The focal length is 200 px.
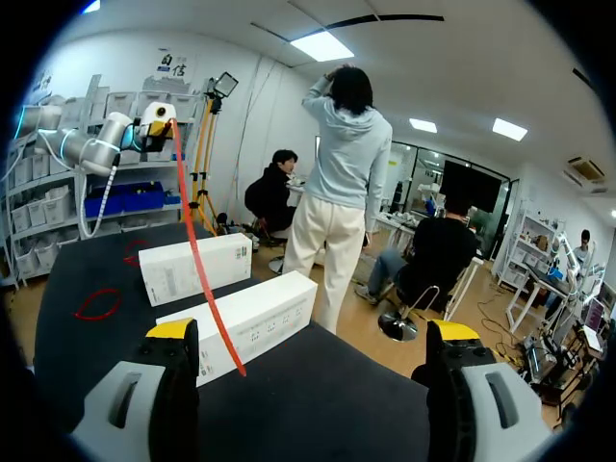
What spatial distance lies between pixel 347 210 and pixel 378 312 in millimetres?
1208

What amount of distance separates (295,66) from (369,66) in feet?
3.744

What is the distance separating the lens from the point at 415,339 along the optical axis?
136.0cm

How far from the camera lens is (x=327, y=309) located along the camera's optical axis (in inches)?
42.20

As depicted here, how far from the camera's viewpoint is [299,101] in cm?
284.3

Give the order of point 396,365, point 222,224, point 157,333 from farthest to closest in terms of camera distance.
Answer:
1. point 222,224
2. point 396,365
3. point 157,333

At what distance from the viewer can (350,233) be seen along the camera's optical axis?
0.927 m

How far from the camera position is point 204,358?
0.204 meters

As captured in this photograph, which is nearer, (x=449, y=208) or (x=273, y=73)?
(x=449, y=208)

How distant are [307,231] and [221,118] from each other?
2123mm

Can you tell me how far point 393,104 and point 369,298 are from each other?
11.823 ft

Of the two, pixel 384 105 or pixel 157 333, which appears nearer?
pixel 157 333

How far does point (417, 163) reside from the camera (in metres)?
5.034

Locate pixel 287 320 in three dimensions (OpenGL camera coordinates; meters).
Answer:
(-0.045, -0.146, -0.328)

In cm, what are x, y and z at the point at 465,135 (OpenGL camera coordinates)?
(317.2, 209.4, -296.1)

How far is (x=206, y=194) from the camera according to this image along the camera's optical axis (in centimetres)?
198.2

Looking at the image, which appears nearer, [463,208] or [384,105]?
[463,208]

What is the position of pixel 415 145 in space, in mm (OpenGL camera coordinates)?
(2931, 2582, -4909)

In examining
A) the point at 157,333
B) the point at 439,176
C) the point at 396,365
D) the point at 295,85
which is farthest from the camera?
the point at 439,176

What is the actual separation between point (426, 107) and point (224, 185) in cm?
359.3

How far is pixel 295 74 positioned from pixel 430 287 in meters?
3.403

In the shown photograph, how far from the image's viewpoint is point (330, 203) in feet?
2.900

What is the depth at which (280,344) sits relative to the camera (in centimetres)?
33.9
